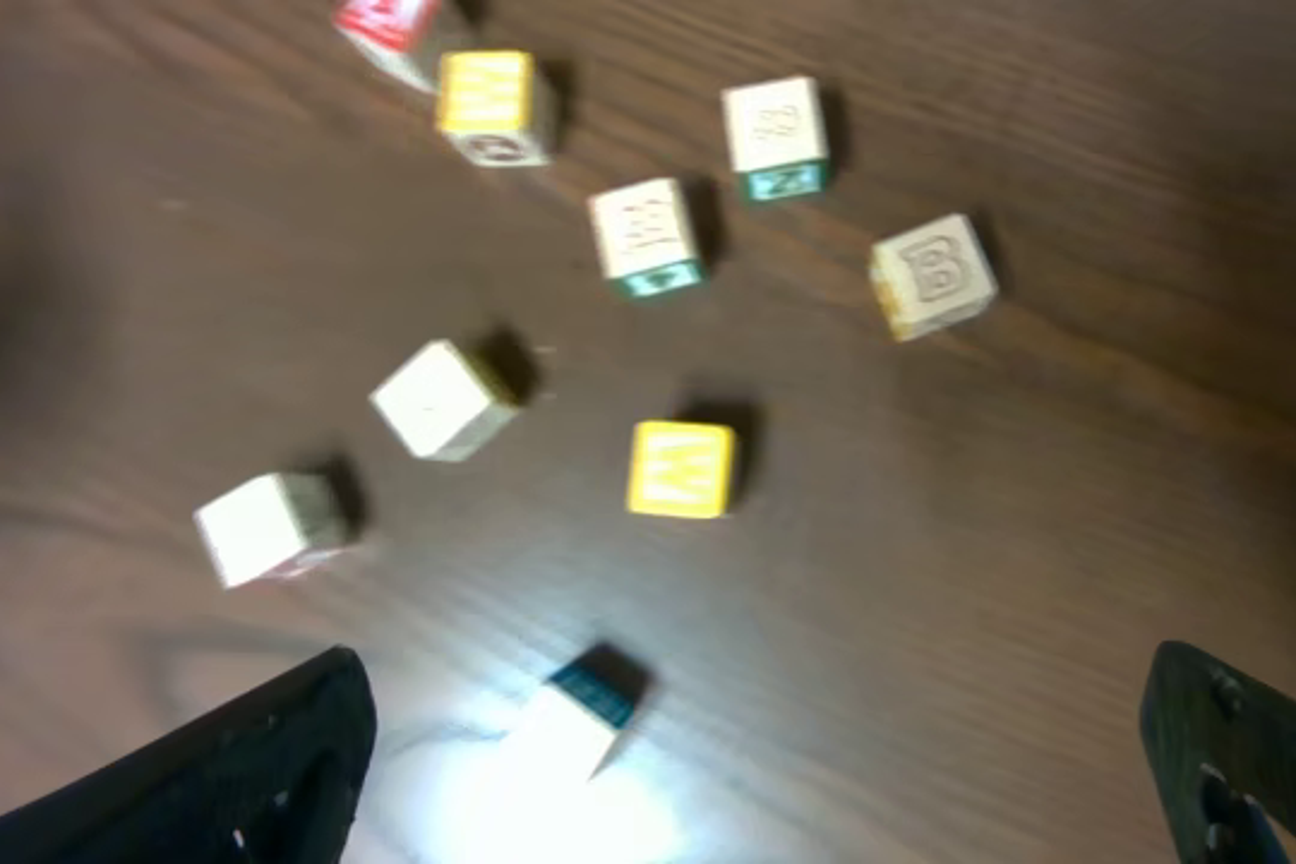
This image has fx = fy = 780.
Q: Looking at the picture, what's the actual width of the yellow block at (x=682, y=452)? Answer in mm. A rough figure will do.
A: Around 33 mm.
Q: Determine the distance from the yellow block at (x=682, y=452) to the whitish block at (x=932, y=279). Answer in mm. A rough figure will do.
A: Around 98 mm.
